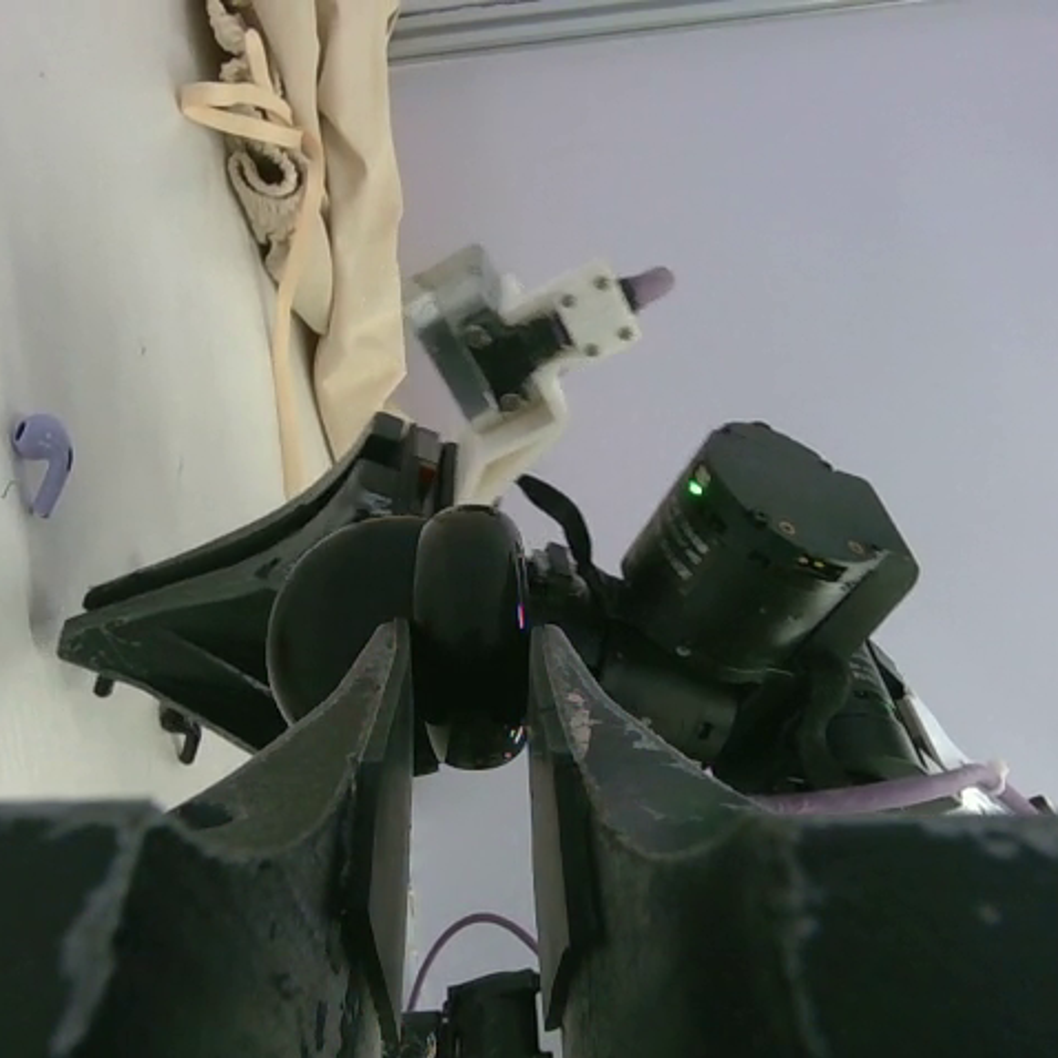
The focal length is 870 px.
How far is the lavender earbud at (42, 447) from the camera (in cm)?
27.7
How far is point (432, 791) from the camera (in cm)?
86.7
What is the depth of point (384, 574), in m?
0.16
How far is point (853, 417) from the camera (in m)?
0.79
